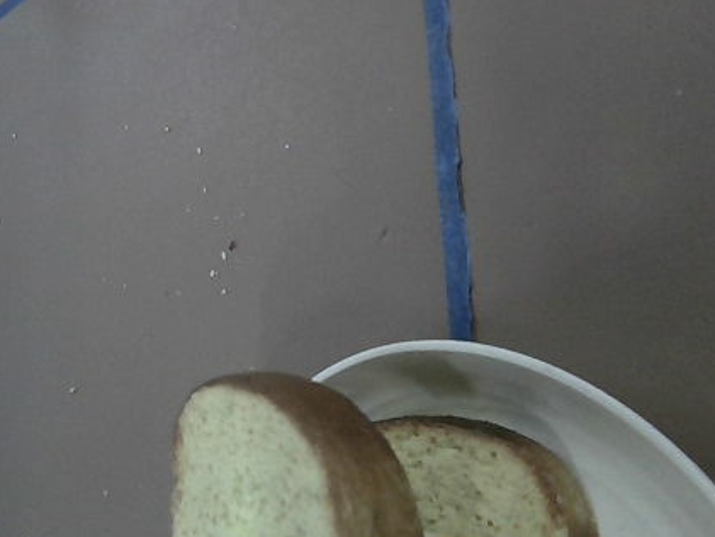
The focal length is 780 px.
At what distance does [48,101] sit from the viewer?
0.43 metres

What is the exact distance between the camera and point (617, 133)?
221mm

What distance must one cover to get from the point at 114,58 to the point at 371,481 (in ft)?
1.00

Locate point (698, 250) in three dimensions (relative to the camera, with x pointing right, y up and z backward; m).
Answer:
(0.086, 0.004, -0.205)

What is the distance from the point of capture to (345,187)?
28.3 centimetres

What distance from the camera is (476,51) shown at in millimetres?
253

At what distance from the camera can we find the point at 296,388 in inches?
6.53

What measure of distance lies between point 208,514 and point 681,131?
15.3 centimetres

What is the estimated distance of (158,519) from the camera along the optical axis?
1.103ft

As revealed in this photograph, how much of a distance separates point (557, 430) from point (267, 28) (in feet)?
0.65

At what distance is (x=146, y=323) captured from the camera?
353 mm

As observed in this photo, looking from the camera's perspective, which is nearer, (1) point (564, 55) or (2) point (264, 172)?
(1) point (564, 55)

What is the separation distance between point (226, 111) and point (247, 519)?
0.684 ft

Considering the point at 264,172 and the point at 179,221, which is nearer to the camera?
the point at 264,172

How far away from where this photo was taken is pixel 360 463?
0.15 m

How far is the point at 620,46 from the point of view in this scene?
22.3cm

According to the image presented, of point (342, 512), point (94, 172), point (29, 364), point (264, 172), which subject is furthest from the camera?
point (29, 364)

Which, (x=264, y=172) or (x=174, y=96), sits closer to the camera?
(x=264, y=172)

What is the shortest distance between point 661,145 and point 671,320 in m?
0.05

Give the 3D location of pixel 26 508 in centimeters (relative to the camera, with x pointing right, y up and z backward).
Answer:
(-17.8, -12.9, -41.0)

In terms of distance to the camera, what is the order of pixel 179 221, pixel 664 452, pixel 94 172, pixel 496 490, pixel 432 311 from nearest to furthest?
pixel 664 452 < pixel 496 490 < pixel 432 311 < pixel 179 221 < pixel 94 172

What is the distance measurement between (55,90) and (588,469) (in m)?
0.35

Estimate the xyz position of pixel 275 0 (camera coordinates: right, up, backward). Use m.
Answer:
(-0.033, 0.108, -0.316)
